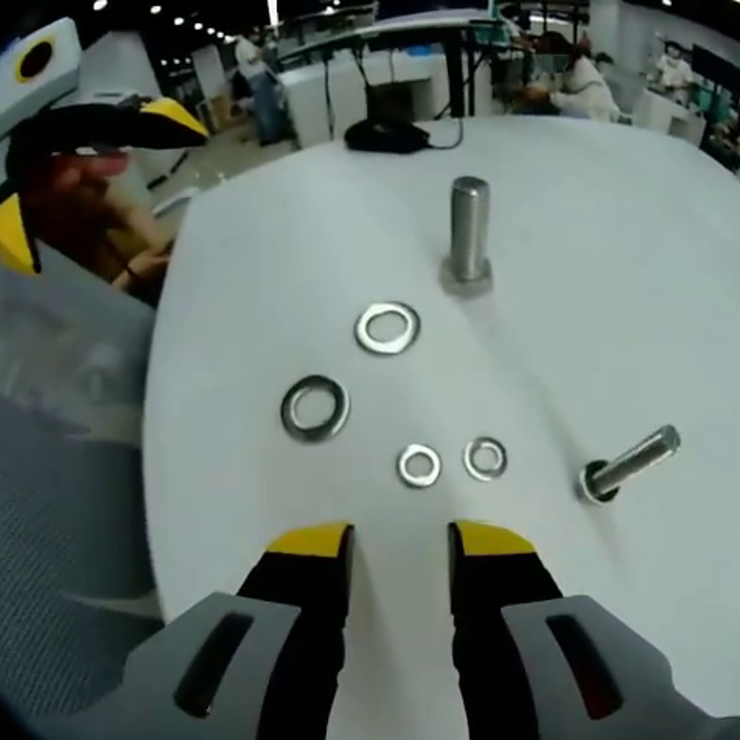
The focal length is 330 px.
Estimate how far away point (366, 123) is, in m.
0.31
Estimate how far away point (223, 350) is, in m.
0.19
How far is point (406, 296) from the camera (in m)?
0.19
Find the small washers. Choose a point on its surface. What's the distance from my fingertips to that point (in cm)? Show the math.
Where the fingertips would meet: pixel (398, 529), depth ≈ 12.5 cm
Small washers: pixel (422, 464), depth ≈ 13.9 cm
Ahead = object depth − fingertip depth = 13.9 − 12.5 = 1.4 cm
Right of the fingertips ≈ 1.1 cm
Down from the fingertips ≈ -2.5 cm
Total distance = √(ahead² + right² + down²) = √(1.4² + 1.1² + (-2.5)²) = 3.1 cm
